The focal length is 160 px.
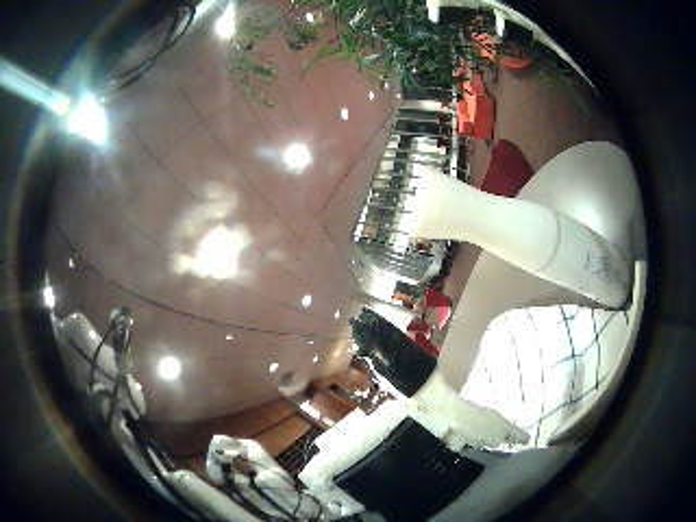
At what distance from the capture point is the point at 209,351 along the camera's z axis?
5.965 ft

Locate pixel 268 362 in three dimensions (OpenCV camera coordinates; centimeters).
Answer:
(-165.2, 229.2, 303.2)

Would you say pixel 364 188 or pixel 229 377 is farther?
pixel 364 188

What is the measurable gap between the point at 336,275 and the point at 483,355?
4274mm

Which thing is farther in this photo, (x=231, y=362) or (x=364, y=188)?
(x=364, y=188)

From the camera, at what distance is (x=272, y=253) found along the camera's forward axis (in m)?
2.52

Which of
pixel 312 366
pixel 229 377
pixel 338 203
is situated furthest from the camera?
pixel 312 366

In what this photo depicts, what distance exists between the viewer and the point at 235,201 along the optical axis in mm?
1749

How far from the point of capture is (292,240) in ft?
9.27

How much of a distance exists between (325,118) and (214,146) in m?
2.08

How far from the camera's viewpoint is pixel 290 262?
292.9 centimetres

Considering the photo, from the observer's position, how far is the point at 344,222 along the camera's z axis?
4.09 m

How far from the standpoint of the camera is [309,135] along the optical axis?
2360 millimetres

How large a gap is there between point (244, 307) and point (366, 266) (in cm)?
447.6

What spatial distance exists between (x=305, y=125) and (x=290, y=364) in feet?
17.11

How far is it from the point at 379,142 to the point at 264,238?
4402mm

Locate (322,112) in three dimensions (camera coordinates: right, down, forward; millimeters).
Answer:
(-390, -2594, 2362)

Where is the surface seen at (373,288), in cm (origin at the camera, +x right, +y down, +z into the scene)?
(107.7, 120.8, 625.8)

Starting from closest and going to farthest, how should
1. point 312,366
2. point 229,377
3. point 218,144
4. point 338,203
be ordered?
point 218,144 < point 229,377 < point 338,203 < point 312,366

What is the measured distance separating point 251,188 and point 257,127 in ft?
2.64

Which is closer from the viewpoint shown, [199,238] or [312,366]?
[199,238]

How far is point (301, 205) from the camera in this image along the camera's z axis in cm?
274.1

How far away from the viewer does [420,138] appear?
4807mm
